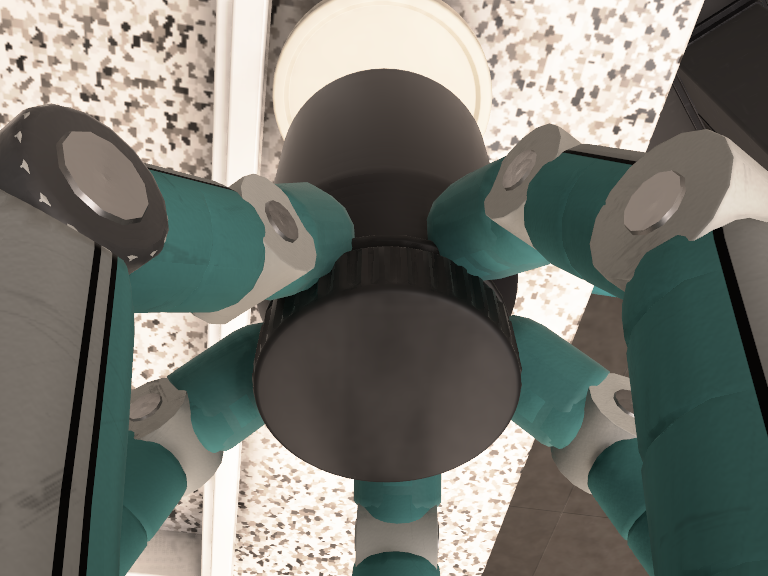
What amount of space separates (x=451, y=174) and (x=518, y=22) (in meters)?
0.238

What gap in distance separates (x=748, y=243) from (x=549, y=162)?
3.9 cm

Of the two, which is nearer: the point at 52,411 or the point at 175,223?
the point at 52,411

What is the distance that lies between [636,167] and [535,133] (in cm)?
3.0

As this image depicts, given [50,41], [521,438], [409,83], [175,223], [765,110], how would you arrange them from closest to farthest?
1. [175,223]
2. [409,83]
3. [50,41]
4. [521,438]
5. [765,110]

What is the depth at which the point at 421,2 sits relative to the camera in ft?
0.951

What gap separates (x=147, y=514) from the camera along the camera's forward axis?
0.121m

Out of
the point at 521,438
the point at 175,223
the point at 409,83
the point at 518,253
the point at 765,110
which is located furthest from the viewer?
the point at 765,110

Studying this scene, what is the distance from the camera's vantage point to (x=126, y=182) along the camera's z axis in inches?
2.88

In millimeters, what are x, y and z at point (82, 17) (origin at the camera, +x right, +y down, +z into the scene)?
(-144, -129, 349)

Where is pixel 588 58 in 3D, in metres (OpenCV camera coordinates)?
(0.100, -0.112, 0.356)

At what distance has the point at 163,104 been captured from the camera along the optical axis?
372 millimetres

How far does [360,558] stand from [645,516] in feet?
0.185

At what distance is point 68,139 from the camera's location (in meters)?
0.069

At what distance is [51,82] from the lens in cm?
36.7

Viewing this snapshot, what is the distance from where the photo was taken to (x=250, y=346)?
13.7 cm

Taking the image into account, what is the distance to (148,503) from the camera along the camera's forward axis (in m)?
0.122

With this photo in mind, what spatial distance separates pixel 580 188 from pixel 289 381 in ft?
0.195

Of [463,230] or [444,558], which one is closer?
[463,230]

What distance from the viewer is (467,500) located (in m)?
0.539

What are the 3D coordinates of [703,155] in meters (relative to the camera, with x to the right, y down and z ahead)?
(0.031, -0.013, 0.070)

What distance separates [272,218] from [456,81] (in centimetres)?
22.8
